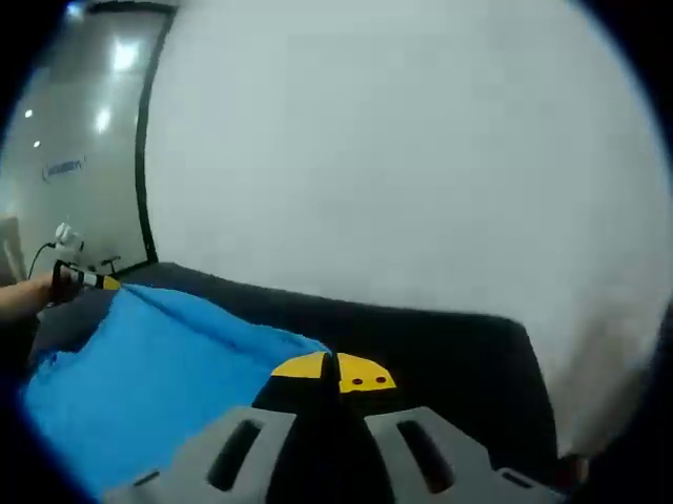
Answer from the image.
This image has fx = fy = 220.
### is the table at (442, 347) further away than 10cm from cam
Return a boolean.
true

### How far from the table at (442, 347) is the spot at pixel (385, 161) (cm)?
25cm

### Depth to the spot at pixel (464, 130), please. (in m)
0.22m

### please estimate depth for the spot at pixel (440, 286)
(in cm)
30cm

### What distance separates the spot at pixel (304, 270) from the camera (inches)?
16in

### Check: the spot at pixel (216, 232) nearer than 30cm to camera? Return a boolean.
false

